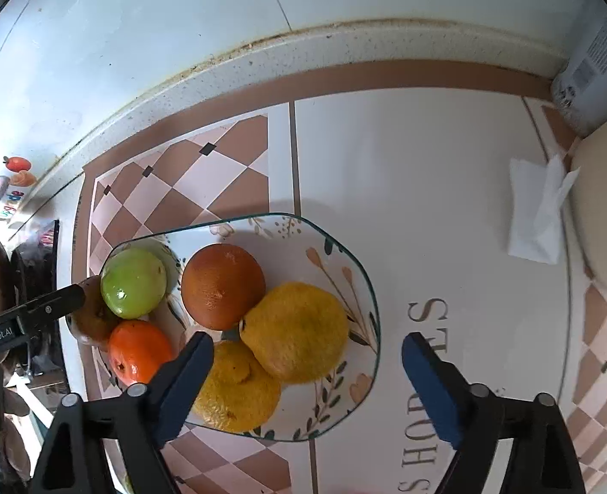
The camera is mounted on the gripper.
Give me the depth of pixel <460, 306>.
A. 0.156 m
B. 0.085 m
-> A
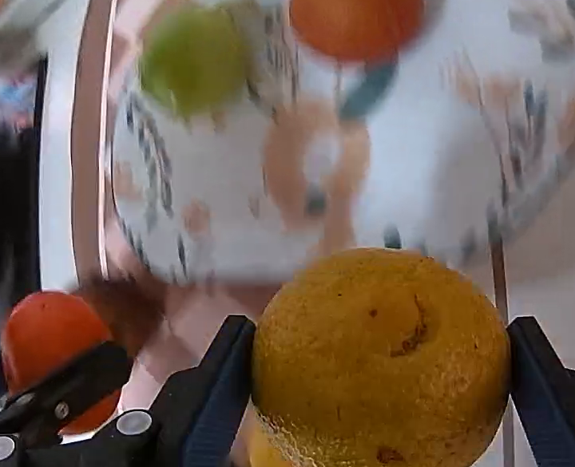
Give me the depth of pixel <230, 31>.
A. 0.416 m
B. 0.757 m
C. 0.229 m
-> C
